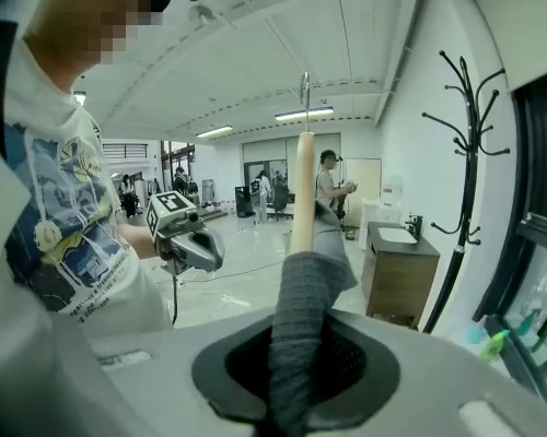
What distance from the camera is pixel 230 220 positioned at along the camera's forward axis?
17.387 ft

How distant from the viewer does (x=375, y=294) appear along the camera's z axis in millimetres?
1002

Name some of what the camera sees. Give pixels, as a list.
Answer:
- grey cloth (299,308)

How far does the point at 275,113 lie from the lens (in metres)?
3.66

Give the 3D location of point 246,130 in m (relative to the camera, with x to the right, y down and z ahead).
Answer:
(-0.892, -2.729, 4.870)

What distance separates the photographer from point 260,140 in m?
4.83

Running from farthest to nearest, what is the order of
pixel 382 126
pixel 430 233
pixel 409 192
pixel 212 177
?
pixel 212 177 > pixel 382 126 > pixel 409 192 > pixel 430 233

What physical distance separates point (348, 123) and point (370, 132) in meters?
0.63

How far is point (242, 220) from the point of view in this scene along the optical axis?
522.8cm

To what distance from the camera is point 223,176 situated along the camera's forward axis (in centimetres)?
555.9

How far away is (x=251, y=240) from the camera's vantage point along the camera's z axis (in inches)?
136.44

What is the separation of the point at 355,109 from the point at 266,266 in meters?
3.92

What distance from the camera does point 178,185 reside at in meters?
3.83

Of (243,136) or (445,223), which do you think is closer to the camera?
(445,223)

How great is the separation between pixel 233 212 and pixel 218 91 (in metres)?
3.83

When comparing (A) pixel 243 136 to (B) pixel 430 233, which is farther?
(A) pixel 243 136

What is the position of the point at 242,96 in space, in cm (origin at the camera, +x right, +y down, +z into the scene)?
(-69.8, -243.3, 293.1)

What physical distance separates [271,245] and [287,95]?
9.706 feet
